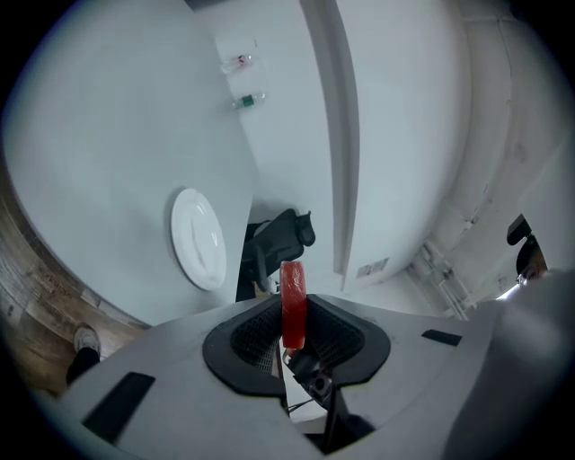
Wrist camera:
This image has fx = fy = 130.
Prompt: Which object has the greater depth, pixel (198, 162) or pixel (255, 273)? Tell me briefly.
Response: Of pixel (198, 162) and pixel (255, 273), the one sitting further away is pixel (255, 273).

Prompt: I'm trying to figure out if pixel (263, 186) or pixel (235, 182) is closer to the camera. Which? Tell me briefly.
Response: The nearer to the camera, of pixel (263, 186) and pixel (235, 182), is pixel (235, 182).

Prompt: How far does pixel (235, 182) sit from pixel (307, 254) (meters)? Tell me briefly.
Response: The real-world distance between pixel (307, 254) and pixel (235, 182) is approximately 1.383 meters.

